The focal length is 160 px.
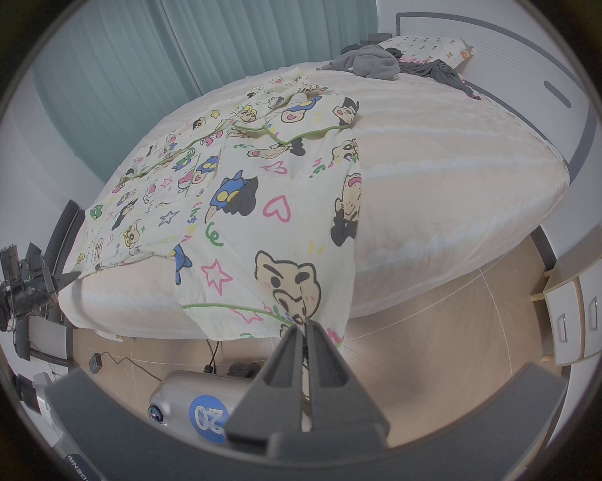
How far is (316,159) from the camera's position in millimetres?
147

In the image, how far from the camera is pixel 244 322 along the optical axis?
0.354 feet

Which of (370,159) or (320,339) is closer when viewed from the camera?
(320,339)

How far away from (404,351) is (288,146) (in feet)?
1.955

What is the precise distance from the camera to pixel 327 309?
10.6 centimetres

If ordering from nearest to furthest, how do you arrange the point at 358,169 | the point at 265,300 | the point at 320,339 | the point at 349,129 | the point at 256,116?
1. the point at 320,339
2. the point at 265,300
3. the point at 358,169
4. the point at 349,129
5. the point at 256,116

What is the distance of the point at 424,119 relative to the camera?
0.181 meters

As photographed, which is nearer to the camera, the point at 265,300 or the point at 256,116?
the point at 265,300

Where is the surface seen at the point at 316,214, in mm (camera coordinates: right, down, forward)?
(12, -19, 115)

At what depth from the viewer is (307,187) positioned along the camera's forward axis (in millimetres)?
125

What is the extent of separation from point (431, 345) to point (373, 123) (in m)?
0.622

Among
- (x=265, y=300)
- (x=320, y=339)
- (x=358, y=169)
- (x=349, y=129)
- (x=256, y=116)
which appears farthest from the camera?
(x=256, y=116)

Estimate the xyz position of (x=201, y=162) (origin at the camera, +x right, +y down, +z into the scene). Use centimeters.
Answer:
(-13.5, -10.6, 18.5)

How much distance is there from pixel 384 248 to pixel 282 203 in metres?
0.083

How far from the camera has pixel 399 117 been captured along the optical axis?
184 millimetres

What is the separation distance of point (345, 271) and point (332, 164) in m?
0.094

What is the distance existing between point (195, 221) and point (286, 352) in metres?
0.128

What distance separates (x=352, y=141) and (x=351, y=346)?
1.682 ft

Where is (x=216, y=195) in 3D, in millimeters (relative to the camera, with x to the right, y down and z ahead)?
(-76, -41, 134)

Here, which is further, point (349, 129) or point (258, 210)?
point (349, 129)

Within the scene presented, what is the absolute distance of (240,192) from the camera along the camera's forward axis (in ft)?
0.403

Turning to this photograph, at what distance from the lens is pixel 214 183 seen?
14.8 cm

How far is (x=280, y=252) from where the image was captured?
10.6 centimetres
